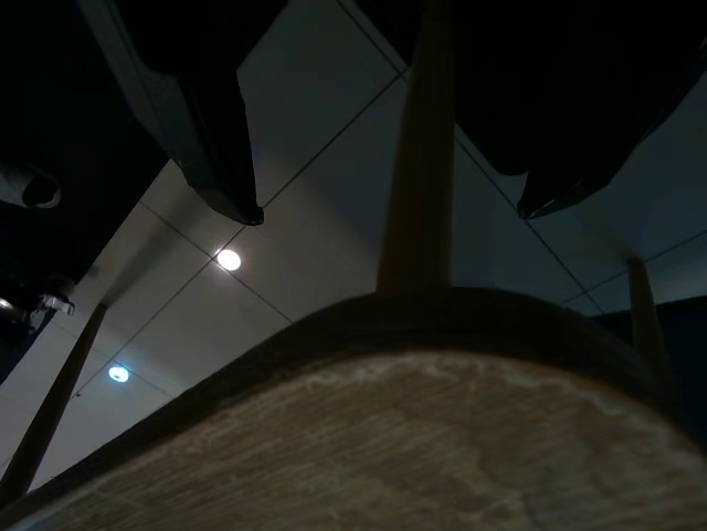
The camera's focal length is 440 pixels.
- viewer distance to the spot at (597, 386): 2.1 in.
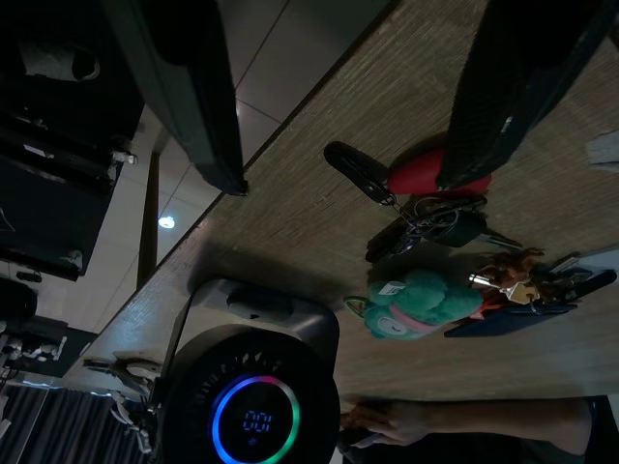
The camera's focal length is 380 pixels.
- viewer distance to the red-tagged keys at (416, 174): 7.8 in.
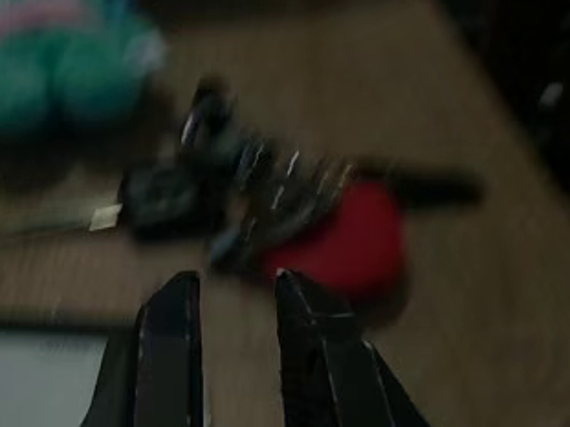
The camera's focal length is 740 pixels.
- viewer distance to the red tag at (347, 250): 8.6 in.
